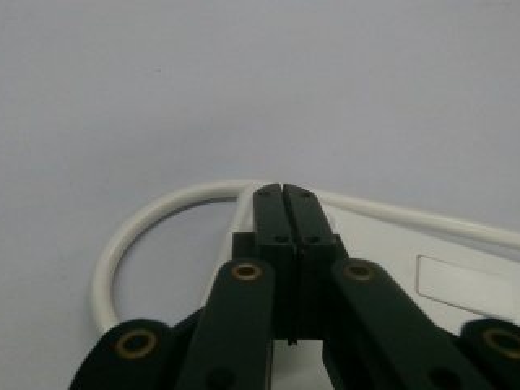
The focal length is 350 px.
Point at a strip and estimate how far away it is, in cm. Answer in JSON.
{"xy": [468, 285], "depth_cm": 11.1}
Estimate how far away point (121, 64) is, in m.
0.189
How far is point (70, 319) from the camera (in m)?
0.121
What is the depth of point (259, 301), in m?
0.063
